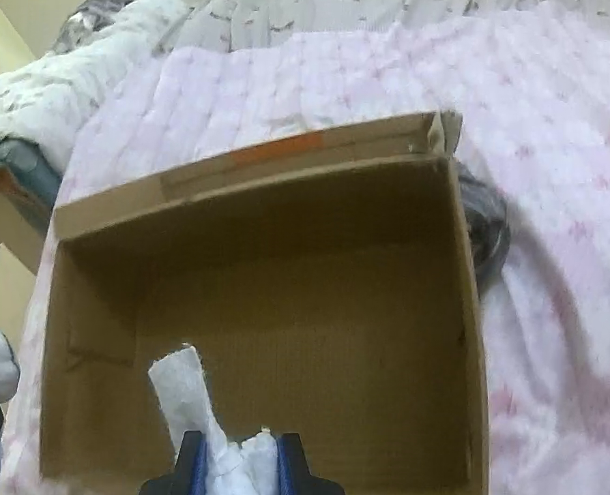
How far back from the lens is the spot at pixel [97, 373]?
About 29.2 cm from the camera.

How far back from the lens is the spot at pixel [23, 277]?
About 158.8 cm from the camera.

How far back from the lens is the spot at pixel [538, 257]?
About 31.7 cm from the camera.

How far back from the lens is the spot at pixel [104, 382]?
About 29.8 cm from the camera.

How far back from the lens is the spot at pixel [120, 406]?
About 30.7 cm from the camera.

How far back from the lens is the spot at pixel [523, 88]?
About 51.4 cm from the camera.

